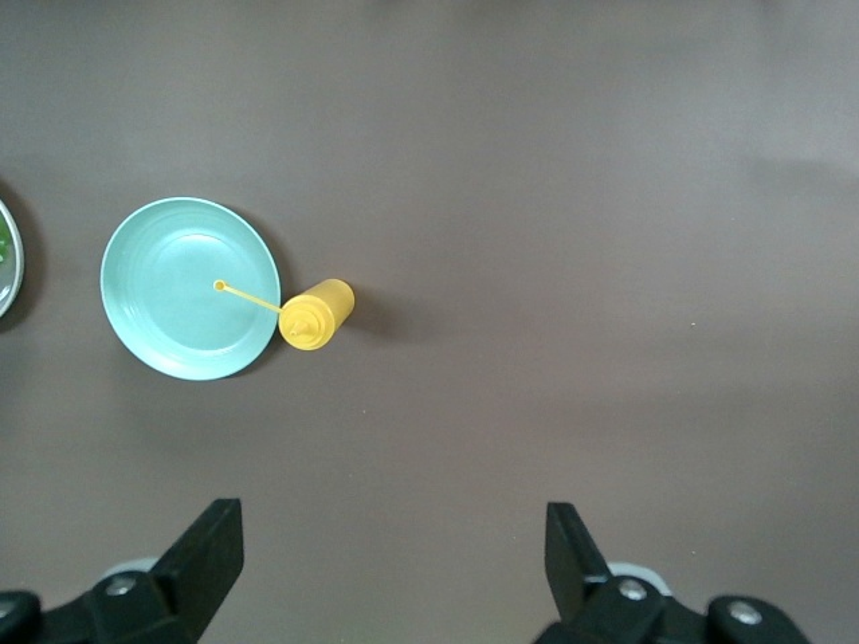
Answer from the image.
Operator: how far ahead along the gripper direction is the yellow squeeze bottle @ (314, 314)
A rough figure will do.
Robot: That'd be 0.27 meters.
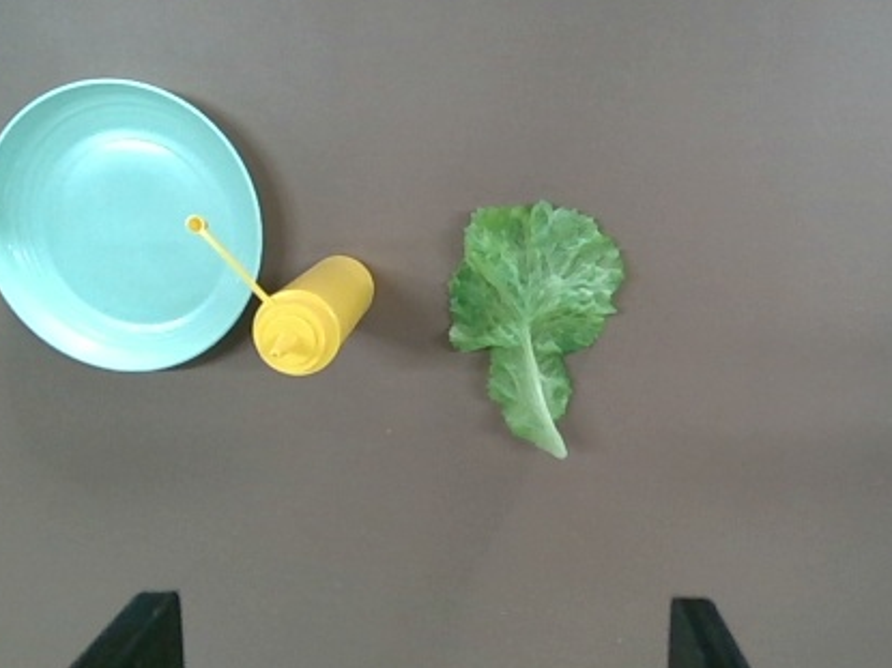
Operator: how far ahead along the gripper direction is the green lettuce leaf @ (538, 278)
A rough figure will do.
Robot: That'd be 0.40 meters.
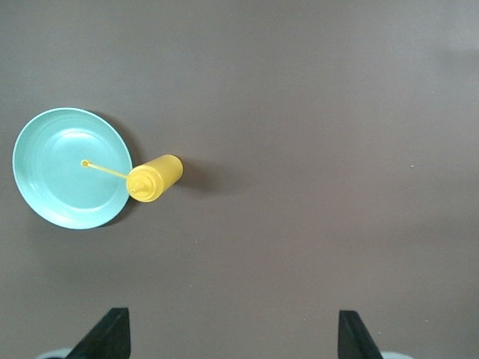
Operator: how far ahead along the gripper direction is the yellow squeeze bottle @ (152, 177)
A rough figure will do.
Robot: That'd be 0.29 meters.
